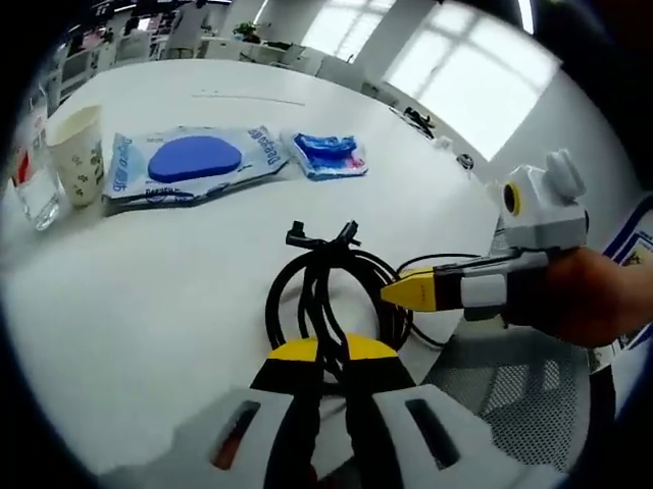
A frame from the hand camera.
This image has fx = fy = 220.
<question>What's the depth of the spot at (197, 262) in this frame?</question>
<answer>approximately 14.0 cm</answer>
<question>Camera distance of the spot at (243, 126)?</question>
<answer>approximately 28.4 cm</answer>
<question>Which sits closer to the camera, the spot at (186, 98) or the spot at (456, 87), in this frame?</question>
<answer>the spot at (186, 98)</answer>
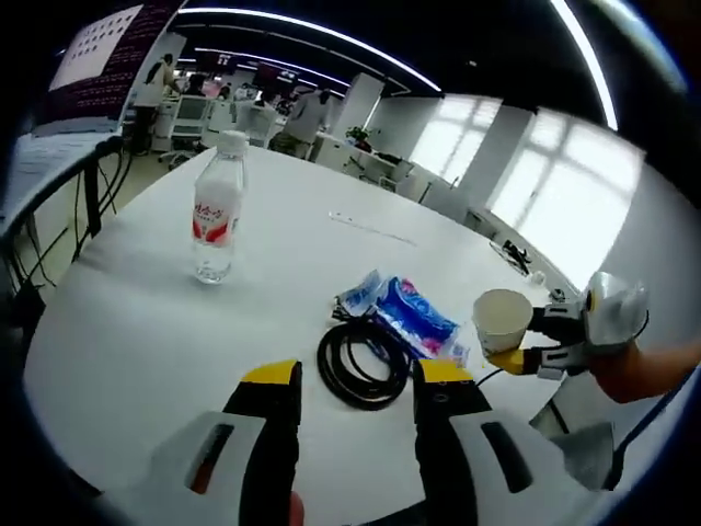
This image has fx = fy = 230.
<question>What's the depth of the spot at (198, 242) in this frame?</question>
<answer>approximately 21.0 cm</answer>
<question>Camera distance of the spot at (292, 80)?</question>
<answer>approximately 245.2 cm</answer>
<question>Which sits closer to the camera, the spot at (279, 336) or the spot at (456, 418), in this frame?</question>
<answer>the spot at (456, 418)</answer>
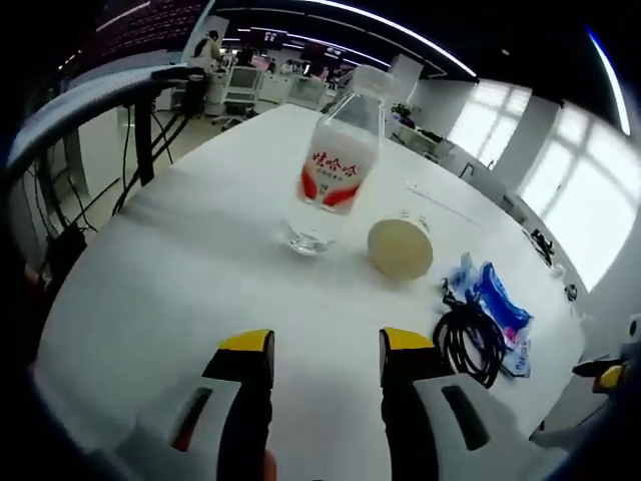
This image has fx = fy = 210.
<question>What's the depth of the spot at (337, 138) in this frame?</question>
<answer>approximately 13.4 cm</answer>
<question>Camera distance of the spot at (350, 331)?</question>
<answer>approximately 16.8 cm</answer>
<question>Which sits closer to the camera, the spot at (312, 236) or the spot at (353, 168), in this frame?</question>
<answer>the spot at (353, 168)</answer>
